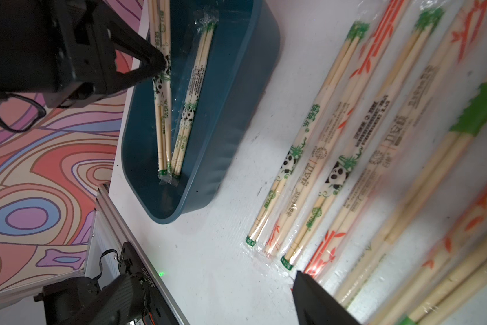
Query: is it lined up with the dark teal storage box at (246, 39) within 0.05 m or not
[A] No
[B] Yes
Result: [A]
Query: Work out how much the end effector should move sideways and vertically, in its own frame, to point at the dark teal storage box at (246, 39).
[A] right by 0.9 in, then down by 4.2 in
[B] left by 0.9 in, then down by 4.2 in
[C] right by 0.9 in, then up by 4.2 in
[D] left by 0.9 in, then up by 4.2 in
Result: [C]
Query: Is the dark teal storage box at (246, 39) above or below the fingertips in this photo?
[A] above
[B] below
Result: [A]
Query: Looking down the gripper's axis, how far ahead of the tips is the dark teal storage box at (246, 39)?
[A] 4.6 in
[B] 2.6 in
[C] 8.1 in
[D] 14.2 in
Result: [A]
